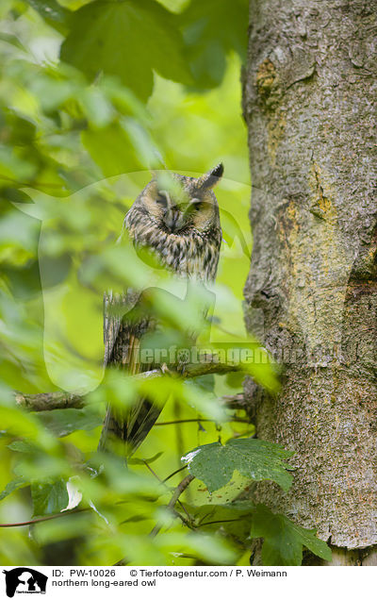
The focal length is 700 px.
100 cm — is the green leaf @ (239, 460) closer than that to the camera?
yes
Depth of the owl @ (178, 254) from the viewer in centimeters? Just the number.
91.3
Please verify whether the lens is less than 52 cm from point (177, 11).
no
